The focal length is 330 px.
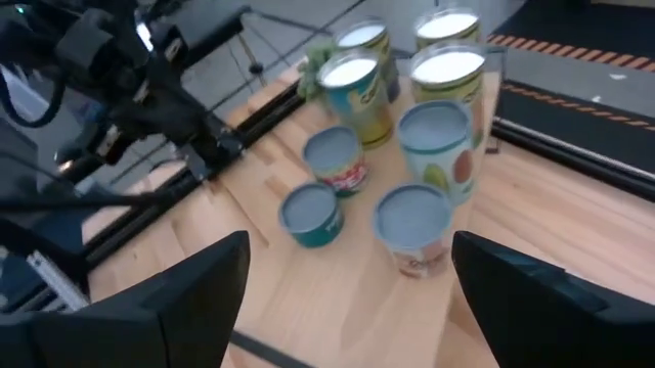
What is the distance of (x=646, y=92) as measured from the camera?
1449 millimetres

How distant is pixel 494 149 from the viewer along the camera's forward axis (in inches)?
20.74

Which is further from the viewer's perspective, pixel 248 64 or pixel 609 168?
pixel 248 64

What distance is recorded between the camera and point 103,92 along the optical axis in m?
0.377

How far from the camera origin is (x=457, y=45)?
0.321m

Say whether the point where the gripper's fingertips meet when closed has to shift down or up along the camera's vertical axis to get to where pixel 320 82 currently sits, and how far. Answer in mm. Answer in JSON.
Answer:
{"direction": "up", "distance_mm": 134}

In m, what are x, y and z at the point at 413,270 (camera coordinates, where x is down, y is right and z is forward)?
(0.071, 0.076, 0.281)

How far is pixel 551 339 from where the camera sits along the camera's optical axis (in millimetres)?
69

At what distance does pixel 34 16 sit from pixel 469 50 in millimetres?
449

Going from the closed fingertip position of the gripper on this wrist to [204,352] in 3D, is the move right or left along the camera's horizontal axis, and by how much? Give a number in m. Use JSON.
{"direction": "left", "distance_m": 0.039}

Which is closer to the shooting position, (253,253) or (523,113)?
(253,253)

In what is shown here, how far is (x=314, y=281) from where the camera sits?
327 millimetres

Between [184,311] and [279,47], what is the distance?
5.630 feet

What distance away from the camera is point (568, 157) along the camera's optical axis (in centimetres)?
45.6

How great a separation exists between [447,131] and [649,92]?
179.6 cm

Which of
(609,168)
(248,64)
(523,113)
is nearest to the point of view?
(609,168)

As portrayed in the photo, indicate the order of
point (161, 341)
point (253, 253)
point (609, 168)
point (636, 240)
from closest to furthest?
point (161, 341), point (636, 240), point (609, 168), point (253, 253)

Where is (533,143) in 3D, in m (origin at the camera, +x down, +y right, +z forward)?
(-0.063, 0.311, 0.490)

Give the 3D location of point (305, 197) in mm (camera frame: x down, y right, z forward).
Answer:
(13, -21, 365)

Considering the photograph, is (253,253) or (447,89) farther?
(253,253)

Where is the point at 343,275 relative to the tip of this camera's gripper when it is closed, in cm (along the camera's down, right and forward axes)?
(6.8, 0.7, 21.1)

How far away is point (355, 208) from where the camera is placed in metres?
0.365

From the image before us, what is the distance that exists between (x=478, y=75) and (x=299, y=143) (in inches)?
18.01

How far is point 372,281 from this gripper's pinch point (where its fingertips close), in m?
0.211

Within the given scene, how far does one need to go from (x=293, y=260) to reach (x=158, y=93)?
0.270 m

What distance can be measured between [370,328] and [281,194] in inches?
15.29

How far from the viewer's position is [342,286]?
0.313 meters
